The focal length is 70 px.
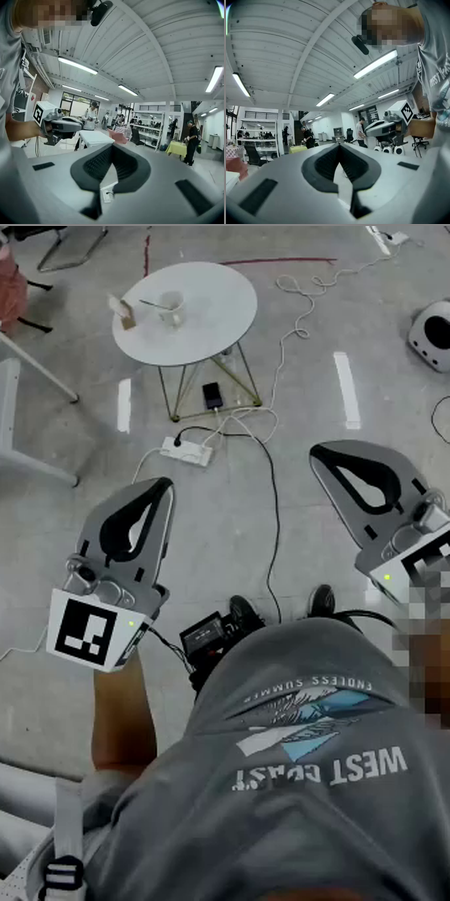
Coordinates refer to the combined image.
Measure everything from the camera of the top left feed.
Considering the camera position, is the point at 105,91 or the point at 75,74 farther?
the point at 105,91

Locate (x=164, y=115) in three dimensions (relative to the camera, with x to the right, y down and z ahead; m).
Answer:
(2.763, 0.201, 2.938)

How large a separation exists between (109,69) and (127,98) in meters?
2.273

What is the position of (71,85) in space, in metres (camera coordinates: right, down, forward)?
(-2.276, -1.525, 3.288)

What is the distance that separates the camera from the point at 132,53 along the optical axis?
118.8 centimetres

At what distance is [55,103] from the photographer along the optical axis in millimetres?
3874

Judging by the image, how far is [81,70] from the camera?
209.7 cm

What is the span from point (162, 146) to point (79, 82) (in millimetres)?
5130

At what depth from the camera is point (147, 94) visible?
9.261 ft

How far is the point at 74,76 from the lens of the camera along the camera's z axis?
255.2cm

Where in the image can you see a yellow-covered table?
[177,147]

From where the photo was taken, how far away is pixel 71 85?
10.990 ft

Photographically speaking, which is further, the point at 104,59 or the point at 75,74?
the point at 75,74

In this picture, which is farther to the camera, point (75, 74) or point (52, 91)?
point (52, 91)

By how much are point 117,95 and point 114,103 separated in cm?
62.9

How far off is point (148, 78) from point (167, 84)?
0.751 meters

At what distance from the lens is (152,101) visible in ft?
10.504

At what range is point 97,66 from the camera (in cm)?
180.7
